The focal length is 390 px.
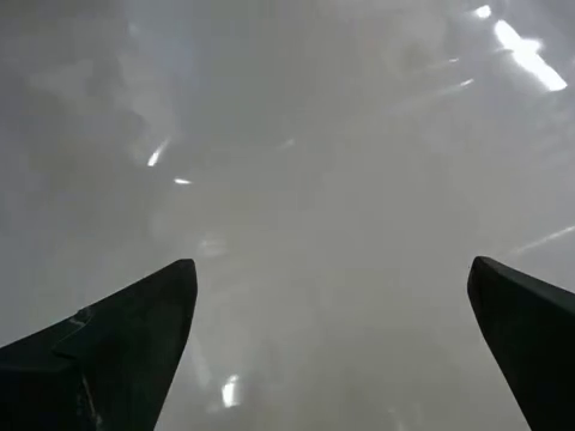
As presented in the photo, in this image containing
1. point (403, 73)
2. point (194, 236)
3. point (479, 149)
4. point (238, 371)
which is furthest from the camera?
point (403, 73)

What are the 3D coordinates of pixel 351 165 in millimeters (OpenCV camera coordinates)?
(46, -36, 280)

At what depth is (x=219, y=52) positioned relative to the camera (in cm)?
33.4

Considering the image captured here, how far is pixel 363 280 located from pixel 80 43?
0.31 metres

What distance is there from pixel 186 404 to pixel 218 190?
0.13 metres

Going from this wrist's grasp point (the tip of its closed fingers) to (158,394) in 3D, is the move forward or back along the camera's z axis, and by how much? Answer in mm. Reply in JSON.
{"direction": "back", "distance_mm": 22}

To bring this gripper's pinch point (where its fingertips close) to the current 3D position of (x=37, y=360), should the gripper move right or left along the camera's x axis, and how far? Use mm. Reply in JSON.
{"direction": "left", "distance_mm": 52}

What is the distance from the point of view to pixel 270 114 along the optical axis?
302 millimetres

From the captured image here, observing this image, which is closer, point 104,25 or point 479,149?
point 479,149

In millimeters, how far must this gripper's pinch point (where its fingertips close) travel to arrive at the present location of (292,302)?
132

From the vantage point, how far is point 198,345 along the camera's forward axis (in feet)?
0.74

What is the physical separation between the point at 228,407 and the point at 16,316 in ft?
0.45

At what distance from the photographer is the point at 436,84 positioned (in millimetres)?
315

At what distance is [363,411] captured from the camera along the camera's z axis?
209 millimetres

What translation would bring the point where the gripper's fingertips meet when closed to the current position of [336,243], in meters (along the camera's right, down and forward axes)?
(0.017, 0.000, 0.144)

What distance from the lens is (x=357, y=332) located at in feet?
0.74

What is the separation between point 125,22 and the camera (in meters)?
0.35

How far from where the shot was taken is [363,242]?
0.829ft

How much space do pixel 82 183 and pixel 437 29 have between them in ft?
1.06

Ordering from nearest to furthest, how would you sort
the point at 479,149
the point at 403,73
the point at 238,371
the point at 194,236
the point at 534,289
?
the point at 534,289, the point at 238,371, the point at 194,236, the point at 479,149, the point at 403,73

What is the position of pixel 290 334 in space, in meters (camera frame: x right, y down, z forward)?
(0.002, 0.069, 0.228)

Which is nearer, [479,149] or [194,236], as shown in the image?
[194,236]

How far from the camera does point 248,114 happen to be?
30.2 cm

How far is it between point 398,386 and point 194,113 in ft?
0.78

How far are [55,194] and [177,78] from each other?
0.13m

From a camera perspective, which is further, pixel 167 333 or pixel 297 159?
pixel 297 159

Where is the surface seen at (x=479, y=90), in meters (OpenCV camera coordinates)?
(0.158, -0.103, 0.312)
